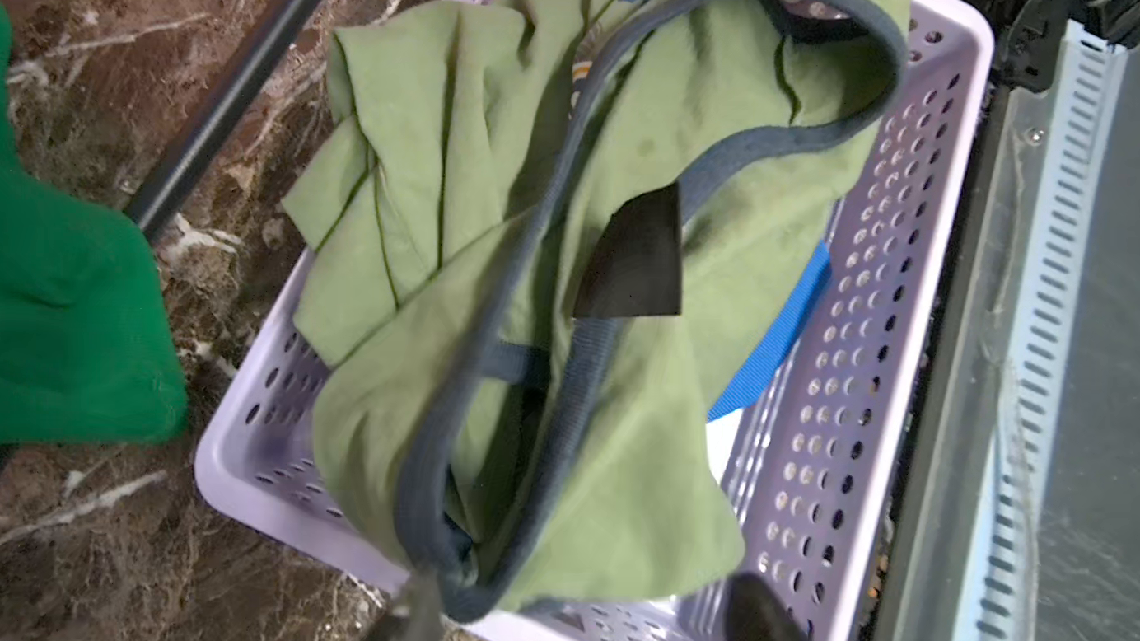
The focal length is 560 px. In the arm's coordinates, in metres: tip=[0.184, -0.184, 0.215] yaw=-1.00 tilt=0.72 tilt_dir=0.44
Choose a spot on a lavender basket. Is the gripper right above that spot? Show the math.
Lavender basket: at (277, 488)
Spot straight below the gripper: (544, 512)
Error right in the image ≈ -0.100 m
Error up in the image ≈ 0.007 m
Image right, in the arm's axes = (cos(yaw), sin(yaw)) = (cos(-1.00), sin(-1.00)) = (0.540, -0.841)
Image up, in the arm's axes = (-sin(yaw), cos(yaw)) = (0.841, 0.540)
Move = error right × image right + error up × image up = -0.100 × (0.540, -0.841) + 0.007 × (0.841, 0.540) = (-0.048, 0.088) m
Target = tip + move = (0.184, -0.184) + (-0.048, 0.088) = (0.136, -0.096) m
Distance to move = √((-0.048)² + 0.088²) = 0.100 m
Lined up (within 0.02 m)? 0.100 ≥ 0.02, so no
